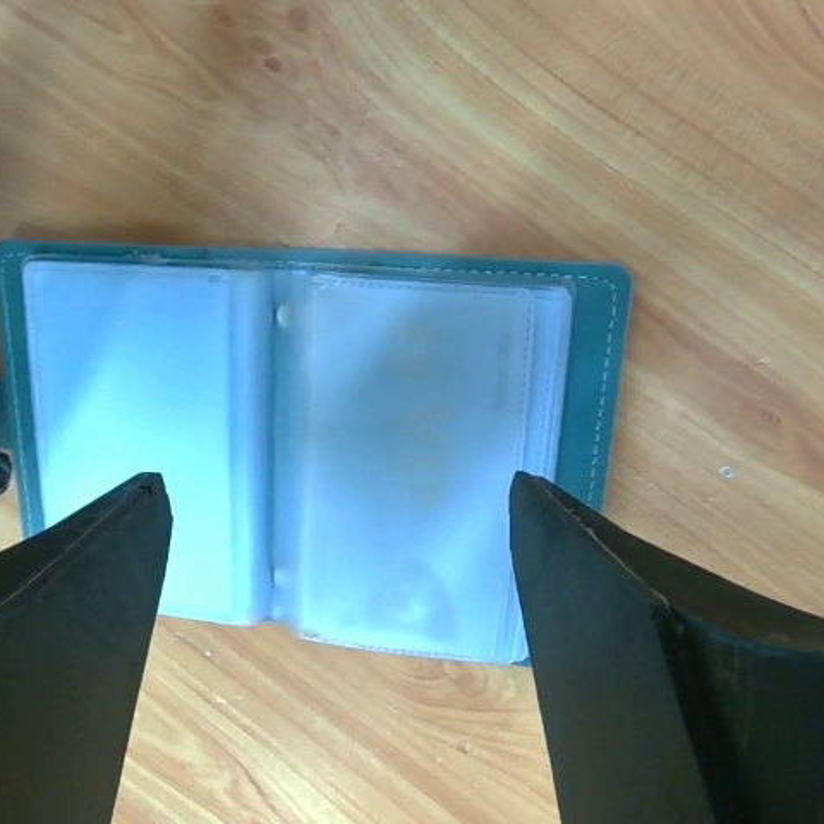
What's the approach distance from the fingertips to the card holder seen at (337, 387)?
0.036 m forward.
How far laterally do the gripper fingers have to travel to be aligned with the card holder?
0.006 m right.
